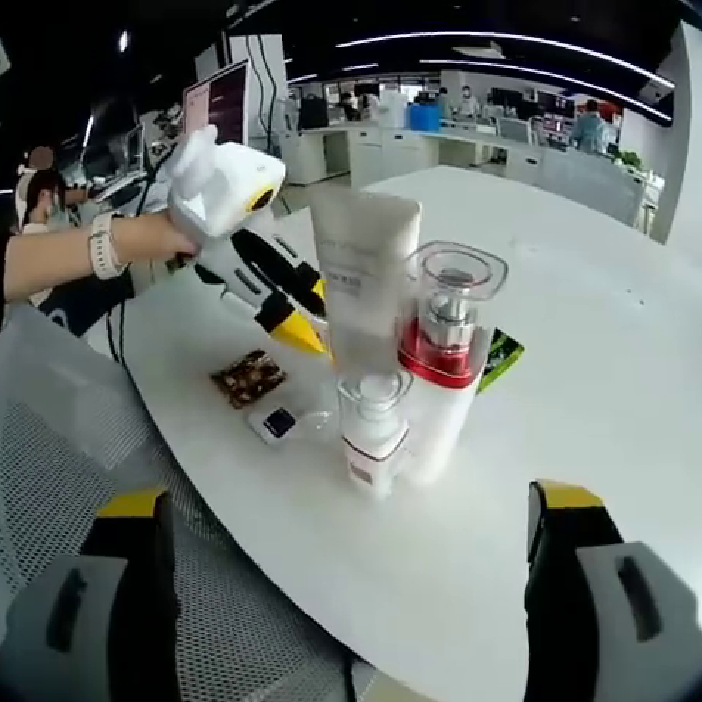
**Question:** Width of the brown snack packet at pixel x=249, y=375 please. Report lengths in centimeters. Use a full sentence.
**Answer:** The span of the brown snack packet at pixel x=249, y=375 from edge to edge is 6.0 cm.

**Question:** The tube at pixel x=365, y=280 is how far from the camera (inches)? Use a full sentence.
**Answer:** Seen from the camera, the tube at pixel x=365, y=280 lies at a depth of 5.5 in.

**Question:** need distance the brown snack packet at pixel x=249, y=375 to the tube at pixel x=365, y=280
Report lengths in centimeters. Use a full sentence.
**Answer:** The direct distance between the brown snack packet at pixel x=249, y=375 and the tube at pixel x=365, y=280 works out to 20.0 cm.

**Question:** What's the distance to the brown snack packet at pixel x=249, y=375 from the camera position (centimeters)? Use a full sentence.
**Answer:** The brown snack packet at pixel x=249, y=375 appears at a camera distance of 29.9 cm.

